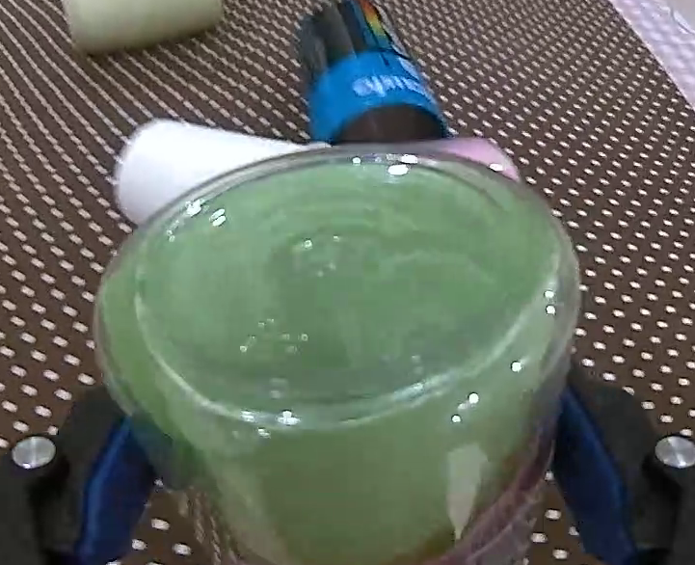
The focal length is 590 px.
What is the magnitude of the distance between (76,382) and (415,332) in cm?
20.2

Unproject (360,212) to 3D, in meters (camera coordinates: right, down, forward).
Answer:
(0.002, -0.010, 0.081)

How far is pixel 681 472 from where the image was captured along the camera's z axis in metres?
0.070

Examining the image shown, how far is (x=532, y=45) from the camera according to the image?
1.383ft

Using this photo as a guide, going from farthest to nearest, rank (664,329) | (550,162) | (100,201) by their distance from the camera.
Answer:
(550,162) > (100,201) > (664,329)

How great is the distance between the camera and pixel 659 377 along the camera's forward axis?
249mm

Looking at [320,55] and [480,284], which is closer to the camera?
[480,284]

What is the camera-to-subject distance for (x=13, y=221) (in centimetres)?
27.6

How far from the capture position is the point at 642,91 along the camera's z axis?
394 millimetres

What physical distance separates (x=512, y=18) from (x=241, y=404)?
47.0cm

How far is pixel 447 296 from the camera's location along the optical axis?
0.237 feet

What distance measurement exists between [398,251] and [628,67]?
431 mm

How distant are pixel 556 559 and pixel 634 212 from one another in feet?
0.672

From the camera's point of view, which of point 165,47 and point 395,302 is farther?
point 165,47

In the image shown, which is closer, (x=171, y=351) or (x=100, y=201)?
(x=171, y=351)

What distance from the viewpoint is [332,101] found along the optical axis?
27.3 cm

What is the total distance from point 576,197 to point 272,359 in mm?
291

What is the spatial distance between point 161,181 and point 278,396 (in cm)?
19.0

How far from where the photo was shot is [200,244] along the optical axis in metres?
0.081

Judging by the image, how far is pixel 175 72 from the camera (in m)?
0.362

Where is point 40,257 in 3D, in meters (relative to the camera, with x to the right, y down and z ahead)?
(-0.150, -0.007, 0.263)

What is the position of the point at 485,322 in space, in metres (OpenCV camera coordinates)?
(0.016, 0.005, 0.070)

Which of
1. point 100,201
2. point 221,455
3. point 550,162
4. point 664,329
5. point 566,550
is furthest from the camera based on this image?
point 550,162
